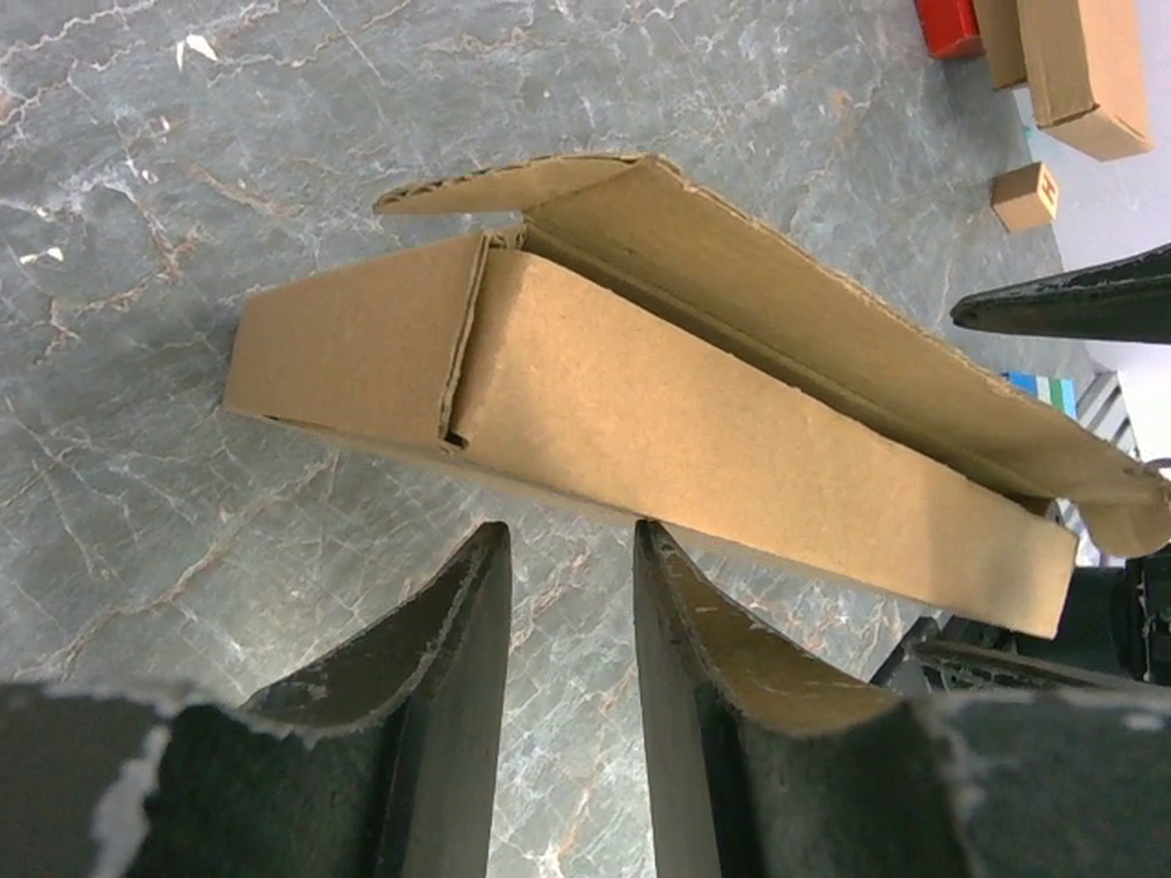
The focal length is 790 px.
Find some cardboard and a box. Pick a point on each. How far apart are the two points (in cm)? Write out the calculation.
Cardboard: pixel (1021, 187), depth: about 53.0 cm
Box: pixel (613, 357), depth: about 11.9 cm
Offset across the image: about 33.3 cm
Depth offset = 53.0 - 11.9 = 41.1 cm
Straight-line distance = sqrt(offset across the image^2 + depth offset^2) = sqrt(33.3^2 + 41.1^2) = 52.9 cm
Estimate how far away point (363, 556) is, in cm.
22.9
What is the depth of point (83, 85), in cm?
19.6
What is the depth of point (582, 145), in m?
0.302
